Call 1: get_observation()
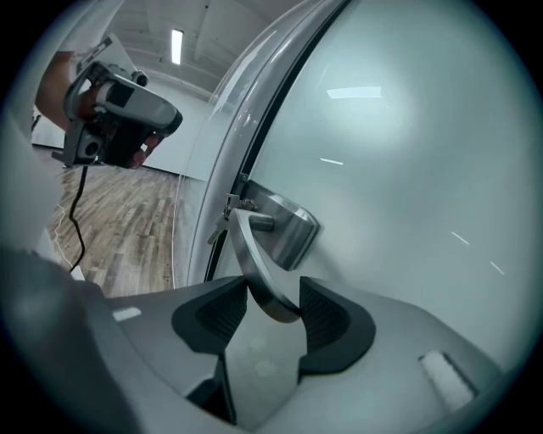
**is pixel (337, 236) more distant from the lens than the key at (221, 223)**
nope

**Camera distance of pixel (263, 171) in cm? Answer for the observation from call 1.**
19.5

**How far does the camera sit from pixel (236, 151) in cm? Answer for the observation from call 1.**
20.5

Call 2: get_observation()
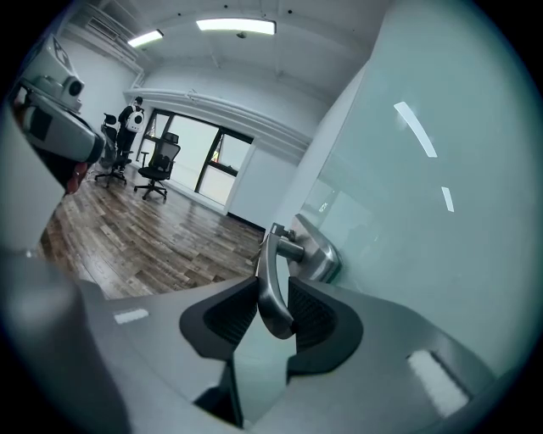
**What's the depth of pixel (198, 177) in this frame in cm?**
271.0

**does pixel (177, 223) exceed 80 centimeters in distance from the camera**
yep

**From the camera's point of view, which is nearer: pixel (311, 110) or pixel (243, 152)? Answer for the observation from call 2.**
pixel (311, 110)

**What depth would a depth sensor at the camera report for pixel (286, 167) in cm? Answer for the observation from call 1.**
16.0

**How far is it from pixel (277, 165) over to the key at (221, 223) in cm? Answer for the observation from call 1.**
11.1

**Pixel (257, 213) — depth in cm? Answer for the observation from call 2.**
268.2

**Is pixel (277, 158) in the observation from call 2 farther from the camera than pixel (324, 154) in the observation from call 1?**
yep

